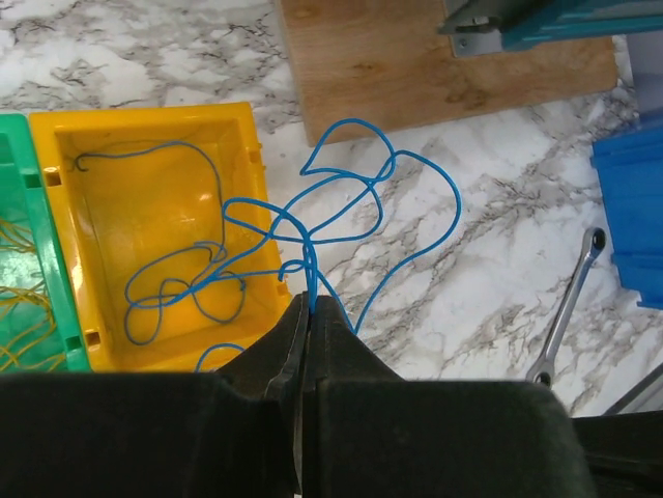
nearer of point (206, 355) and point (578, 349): Point (206, 355)
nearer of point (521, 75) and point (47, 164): Point (47, 164)
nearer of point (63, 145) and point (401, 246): Point (63, 145)
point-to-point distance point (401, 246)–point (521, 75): 24.1 centimetres
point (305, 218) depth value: 35.9 centimetres
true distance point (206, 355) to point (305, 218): 14.2 centimetres
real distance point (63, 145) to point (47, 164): 1.6 centimetres
